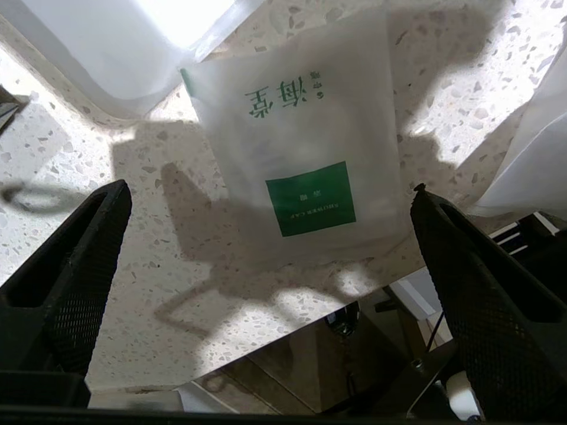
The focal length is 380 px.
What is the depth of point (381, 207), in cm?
14.8
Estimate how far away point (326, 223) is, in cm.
15.1
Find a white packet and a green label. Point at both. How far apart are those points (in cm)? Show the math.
White packet: at (303, 142), depth ≈ 13.2 cm
Green label: at (312, 196), depth ≈ 14.3 cm
Difference in the image plane ≈ 1.9 cm
Depth difference = 14.3 - 13.2 = 1.1 cm
Total distance = √(difference in the image plane² + depth difference²) = √(1.9² + 1.1²) = 2.2 cm
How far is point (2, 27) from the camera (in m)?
0.137
